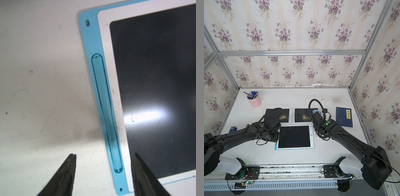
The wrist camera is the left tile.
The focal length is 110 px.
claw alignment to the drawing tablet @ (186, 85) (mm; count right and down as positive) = [85, -47]
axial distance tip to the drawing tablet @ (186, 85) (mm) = 43
